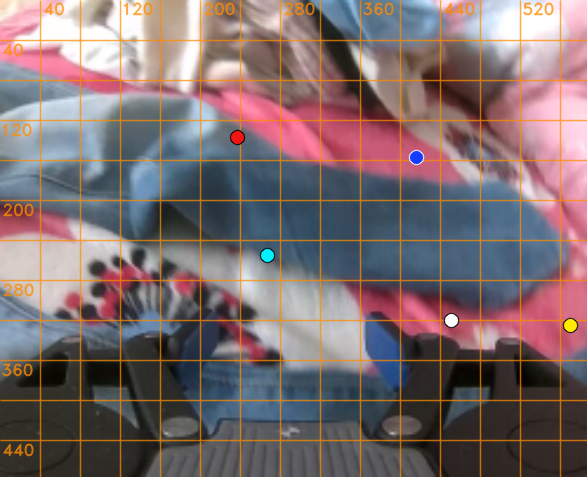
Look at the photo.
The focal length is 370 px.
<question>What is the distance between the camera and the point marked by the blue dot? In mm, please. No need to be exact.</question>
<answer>387 mm.</answer>
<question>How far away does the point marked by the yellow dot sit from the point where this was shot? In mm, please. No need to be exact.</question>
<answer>261 mm.</answer>
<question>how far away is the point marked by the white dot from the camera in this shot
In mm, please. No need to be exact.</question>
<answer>236 mm.</answer>
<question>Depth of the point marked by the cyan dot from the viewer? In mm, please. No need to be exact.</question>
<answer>234 mm.</answer>
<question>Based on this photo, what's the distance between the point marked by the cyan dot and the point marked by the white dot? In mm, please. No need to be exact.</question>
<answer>131 mm.</answer>
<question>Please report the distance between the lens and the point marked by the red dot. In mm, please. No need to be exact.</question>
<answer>250 mm.</answer>
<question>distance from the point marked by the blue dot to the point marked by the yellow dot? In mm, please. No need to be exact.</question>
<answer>236 mm.</answer>
